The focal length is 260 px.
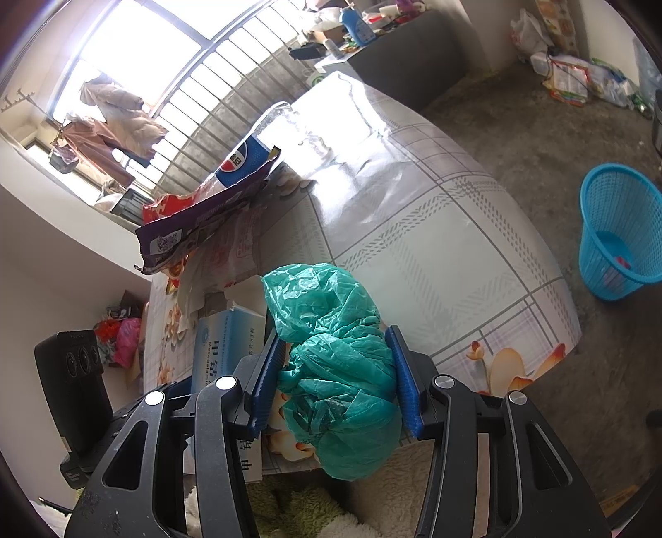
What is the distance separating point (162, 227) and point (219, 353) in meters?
0.112

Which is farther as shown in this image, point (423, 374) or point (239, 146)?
point (239, 146)

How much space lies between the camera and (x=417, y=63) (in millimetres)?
774

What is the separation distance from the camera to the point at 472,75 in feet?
2.775

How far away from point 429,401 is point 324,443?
1.85 inches

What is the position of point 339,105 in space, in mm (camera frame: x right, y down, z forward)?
(1, -253, 327)

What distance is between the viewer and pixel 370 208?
196 millimetres

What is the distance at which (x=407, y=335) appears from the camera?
0.446 feet

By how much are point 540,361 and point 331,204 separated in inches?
7.98

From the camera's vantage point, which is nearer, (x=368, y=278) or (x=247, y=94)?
(x=368, y=278)

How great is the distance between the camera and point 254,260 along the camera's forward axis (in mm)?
267

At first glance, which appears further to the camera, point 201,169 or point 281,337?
point 201,169

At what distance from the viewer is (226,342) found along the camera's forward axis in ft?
0.525

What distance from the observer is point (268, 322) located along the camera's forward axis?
0.192 m

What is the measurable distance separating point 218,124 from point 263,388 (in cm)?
244.3

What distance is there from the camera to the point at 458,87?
868 mm

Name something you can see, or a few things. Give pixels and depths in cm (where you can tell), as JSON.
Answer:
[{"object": "glossy table", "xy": [352, 137], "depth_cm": 26.2}, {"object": "barred window", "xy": [137, 62]}]

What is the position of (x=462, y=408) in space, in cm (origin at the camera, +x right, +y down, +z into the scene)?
(3.8, 4.1, 6.3)
